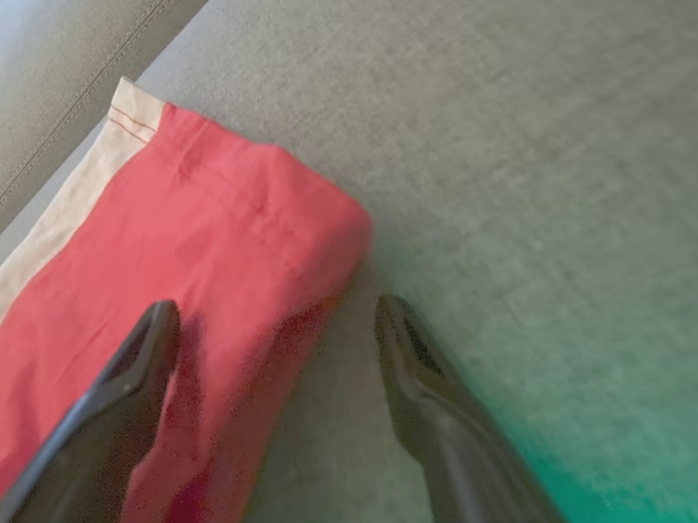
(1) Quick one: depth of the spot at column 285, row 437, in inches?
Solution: 4.0 inches
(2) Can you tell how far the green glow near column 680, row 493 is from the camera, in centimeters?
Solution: 6.9 centimeters
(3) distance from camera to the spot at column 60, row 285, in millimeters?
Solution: 159 millimeters
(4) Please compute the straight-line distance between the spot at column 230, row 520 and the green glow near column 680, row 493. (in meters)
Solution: 0.076 meters
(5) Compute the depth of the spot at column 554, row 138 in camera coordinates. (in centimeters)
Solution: 9.7 centimeters
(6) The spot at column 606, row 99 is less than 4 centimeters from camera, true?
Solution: no
